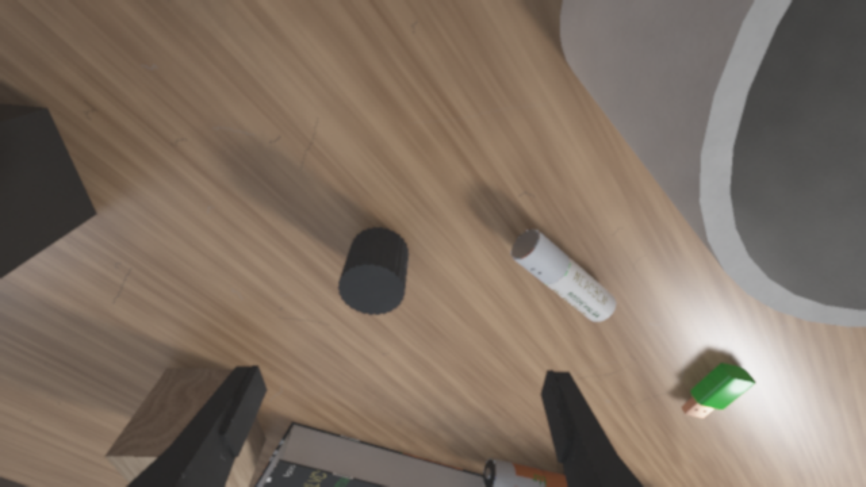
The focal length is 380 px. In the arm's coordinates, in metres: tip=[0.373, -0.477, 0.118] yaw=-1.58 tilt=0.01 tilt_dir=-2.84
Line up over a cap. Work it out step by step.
Cap: at (375, 272)
Spot straight below the gripper: (413, 263)
Offset right in the picture ~ -0.011 m
Offset up in the picture ~ 0.015 m, after correcting for the viewing angle (in raw pixels, the point is below the landing spot)
Picture right, in the arm's axes = (cos(yaw), sin(yaw)) = (cos(-1.58), sin(-1.58)) = (-0.009, -1.000)
Picture up, in the arm's axes = (-sin(yaw), cos(yaw)) = (1.000, -0.009)
Move = offset right * picture right + offset up * picture up = -0.011 * (-0.009, -1.000) + 0.015 * (1.000, -0.009) = (0.015, 0.011) m
New position = tip + move = (0.373, -0.477) + (0.015, 0.011) = (0.388, -0.466) m
Length of the move = sqrt(0.015**2 + 0.011**2) = 0.019 m
Lined up already (within 0.02 m)? 0.019 < 0.02, so yes
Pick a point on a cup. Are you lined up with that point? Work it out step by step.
Cup: at (781, 141)
Spot straight below the gripper: (413, 263)
Offset right in the picture ~ 0.082 m
Offset up in the picture ~ 0.071 m
Picture right, in the arm's axes = (cos(yaw), sin(yaw)) = (cos(-1.58), sin(-1.58)) = (-0.009, -1.000)
Picture up, in the arm's axes = (-sin(yaw), cos(yaw)) = (1.000, -0.009)
Move = offset right * picture right + offset up * picture up = 0.082 * (-0.009, -1.000) + 0.071 * (1.000, -0.009) = (0.070, -0.083) m
New position = tip + move = (0.373, -0.477) + (0.070, -0.083) = (0.443, -0.560) m
Length of the move = sqrt(0.070**2 + (-0.083)**2) = 0.109 m
Lined up (within 0.02 m)? 0.109 >= 0.02, so no
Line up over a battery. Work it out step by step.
Battery: at (563, 275)
Spot straight below the gripper: (413, 263)
Offset right in the picture ~ 0.059 m
Offset up in the picture ~ 0.006 m, after correcting for the viewing angle (in raw pixels, the point is below the landing spot)
Picture right, in the arm's axes = (cos(yaw), sin(yaw)) = (cos(-1.58), sin(-1.58)) = (-0.009, -1.000)
Picture up, in the arm's axes = (-sin(yaw), cos(yaw)) = (1.000, -0.009)
Move = offset right * picture right + offset up * picture up = 0.059 * (-0.009, -1.000) + 0.006 * (1.000, -0.009) = (0.005, -0.059) m
New position = tip + move = (0.373, -0.477) + (0.005, -0.059) = (0.378, -0.536) m
Length of the move = sqrt(0.005**2 + (-0.059)**2) = 0.059 m
Lined up already (within 0.02 m)? 0.059 >= 0.02, so no
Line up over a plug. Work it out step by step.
Plug: at (719, 390)
Spot straight below the gripper: (413, 263)
Offset right in the picture ~ 0.154 m
Offset up in the picture ~ -0.071 m
Picture right, in the arm's axes = (cos(yaw), sin(yaw)) = (cos(-1.58), sin(-1.58)) = (-0.009, -1.000)
Picture up, in the arm's axes = (-sin(yaw), cos(yaw)) = (1.000, -0.009)
Move = offset right * picture right + offset up * picture up = 0.154 * (-0.009, -1.000) + (-0.071) * (1.000, -0.009) = (-0.072, -0.153) m
New position = tip + move = (0.373, -0.477) + (-0.072, -0.153) = (0.301, -0.630) m
Length of the move = sqrt((-0.072)**2 + (-0.153)**2) = 0.169 m
Lined up already (within 0.02 m)? 0.169 >= 0.02, so no
